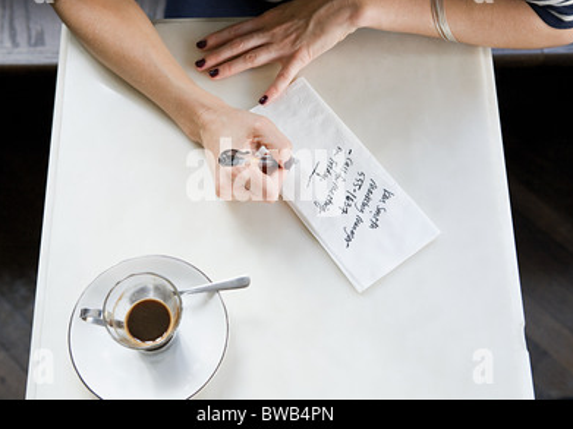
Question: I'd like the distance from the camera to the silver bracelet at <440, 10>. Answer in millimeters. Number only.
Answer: 970

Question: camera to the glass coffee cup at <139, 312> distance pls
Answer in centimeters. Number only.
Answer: 88.7

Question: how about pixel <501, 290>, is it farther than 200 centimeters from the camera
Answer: No

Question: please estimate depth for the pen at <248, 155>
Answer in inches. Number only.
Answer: 37.2

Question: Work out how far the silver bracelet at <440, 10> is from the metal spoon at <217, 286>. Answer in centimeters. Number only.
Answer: 34.6

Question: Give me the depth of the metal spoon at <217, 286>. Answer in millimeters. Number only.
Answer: 887

